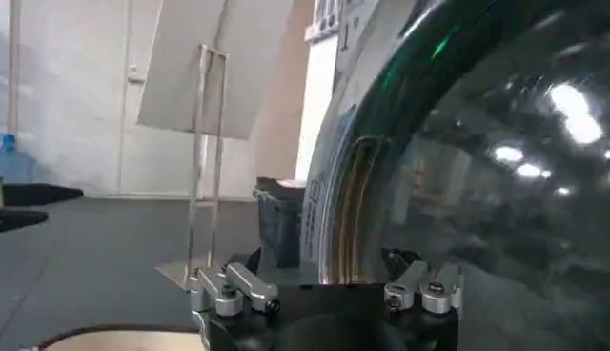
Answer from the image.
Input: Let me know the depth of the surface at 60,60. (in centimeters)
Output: 164
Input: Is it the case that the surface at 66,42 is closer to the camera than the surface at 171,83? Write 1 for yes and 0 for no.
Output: 0
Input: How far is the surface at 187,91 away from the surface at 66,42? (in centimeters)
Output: 106
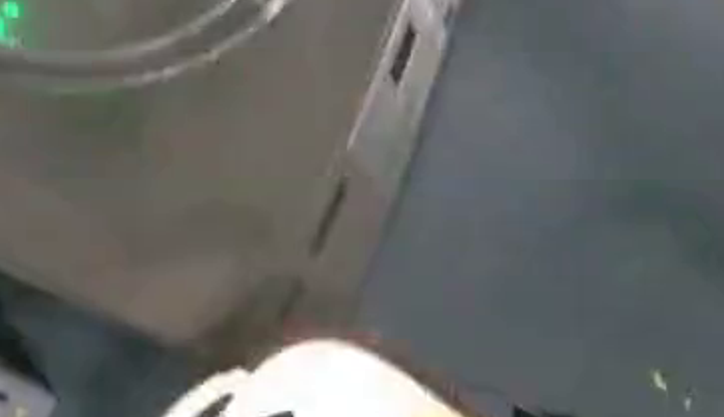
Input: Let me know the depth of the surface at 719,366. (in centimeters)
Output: 57
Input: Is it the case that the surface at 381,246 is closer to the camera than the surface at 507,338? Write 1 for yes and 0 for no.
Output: 0
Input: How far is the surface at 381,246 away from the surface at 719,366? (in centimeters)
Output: 39
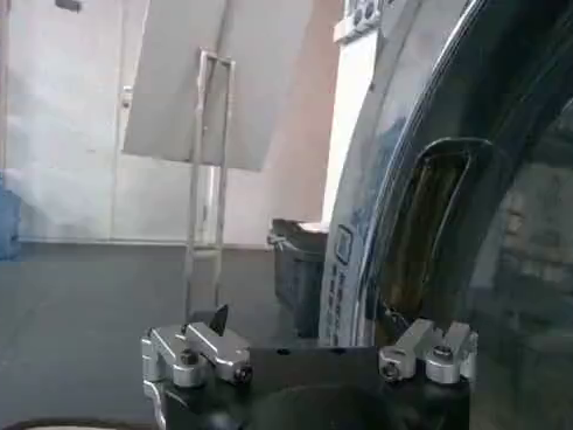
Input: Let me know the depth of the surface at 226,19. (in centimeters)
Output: 109
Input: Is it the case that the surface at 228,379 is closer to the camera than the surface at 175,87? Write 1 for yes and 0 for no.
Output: 1
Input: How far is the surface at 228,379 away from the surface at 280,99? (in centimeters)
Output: 121
